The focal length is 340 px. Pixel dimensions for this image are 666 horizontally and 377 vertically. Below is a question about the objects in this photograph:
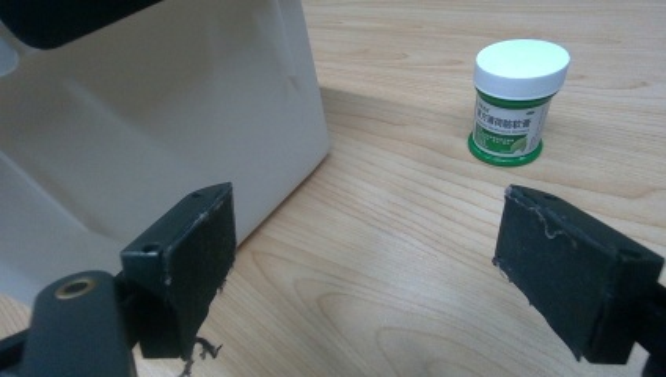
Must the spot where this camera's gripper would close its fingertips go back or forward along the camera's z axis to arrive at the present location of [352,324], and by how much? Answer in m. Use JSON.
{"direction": "forward", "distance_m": 0.029}

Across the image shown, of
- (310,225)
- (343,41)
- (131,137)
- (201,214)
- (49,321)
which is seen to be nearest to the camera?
(49,321)

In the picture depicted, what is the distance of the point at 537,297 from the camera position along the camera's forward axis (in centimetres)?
8.0

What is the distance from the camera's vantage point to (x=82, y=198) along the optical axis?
0.111 m

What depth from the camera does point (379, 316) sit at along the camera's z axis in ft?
0.466

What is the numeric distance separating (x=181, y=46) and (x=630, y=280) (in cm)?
13.8

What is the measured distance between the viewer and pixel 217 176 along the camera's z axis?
0.500ft

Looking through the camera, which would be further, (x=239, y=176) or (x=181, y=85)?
(x=239, y=176)

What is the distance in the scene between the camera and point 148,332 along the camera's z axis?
2.61 inches

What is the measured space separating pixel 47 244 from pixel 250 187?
0.082m

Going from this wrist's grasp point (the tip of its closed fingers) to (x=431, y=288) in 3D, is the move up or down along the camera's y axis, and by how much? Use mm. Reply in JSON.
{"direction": "down", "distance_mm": 37}

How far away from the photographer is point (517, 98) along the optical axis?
0.160 meters

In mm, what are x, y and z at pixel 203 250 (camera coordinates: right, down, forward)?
(-29, 14, 75)

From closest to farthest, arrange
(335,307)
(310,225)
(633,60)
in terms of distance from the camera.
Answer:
(335,307), (310,225), (633,60)

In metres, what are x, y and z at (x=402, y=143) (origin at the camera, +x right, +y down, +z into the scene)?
(0.045, -0.029, 0.220)

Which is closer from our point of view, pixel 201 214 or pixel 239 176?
pixel 201 214

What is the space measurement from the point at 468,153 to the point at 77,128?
18.7 centimetres

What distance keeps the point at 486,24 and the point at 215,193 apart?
0.335m

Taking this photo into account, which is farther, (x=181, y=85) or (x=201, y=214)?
(x=181, y=85)

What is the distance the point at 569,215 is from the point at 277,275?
126mm

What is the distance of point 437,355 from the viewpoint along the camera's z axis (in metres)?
0.127

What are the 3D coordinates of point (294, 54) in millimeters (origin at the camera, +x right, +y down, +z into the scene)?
(-18, -64, 163)

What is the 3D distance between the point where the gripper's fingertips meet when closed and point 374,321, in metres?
0.057

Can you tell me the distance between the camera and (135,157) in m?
0.120

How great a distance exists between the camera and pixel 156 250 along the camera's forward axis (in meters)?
0.062

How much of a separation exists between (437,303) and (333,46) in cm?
28.8

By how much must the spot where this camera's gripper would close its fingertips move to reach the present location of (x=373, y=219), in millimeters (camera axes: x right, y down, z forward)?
(13, 10, 68)
